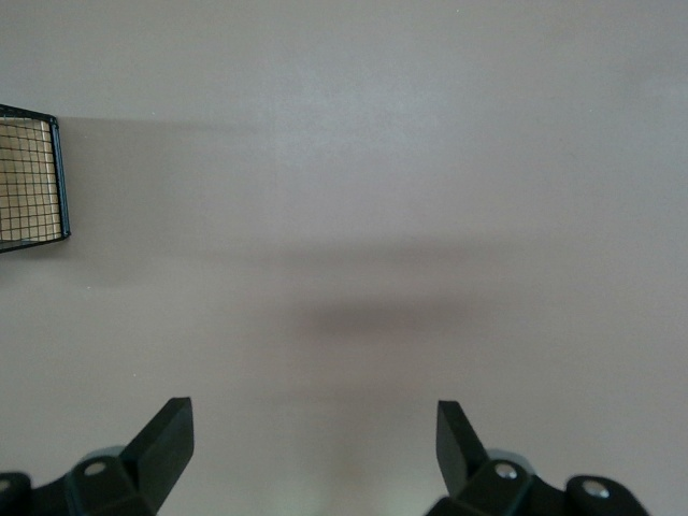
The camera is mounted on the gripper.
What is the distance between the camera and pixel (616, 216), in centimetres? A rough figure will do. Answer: 52 cm
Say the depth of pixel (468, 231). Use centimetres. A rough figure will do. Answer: 53 cm
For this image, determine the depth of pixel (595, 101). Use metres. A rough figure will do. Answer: 0.50 m
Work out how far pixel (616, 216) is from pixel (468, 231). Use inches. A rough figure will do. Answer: 7 in
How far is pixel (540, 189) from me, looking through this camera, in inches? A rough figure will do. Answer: 20 in
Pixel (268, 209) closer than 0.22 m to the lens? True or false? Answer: false
